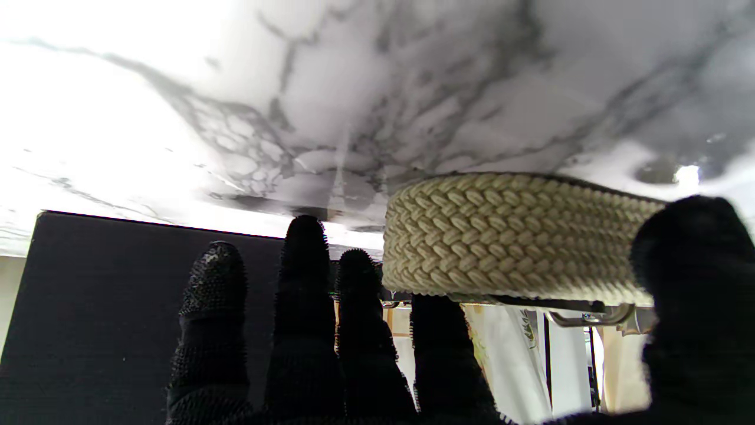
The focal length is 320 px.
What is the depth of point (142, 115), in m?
0.07
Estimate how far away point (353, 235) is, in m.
0.18
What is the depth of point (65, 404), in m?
0.14
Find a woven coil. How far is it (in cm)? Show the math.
Position in the image: (517, 235)
Edge pixels: (519, 296), (526, 174)
Size in pixels = √((526 - 519)² + (296 - 174)²) = 122 px
Actual size ≈ 3.0 cm
Distance = focal length × actual size / size in pixels = 320 × 3.0 / 122 = 7.9 cm
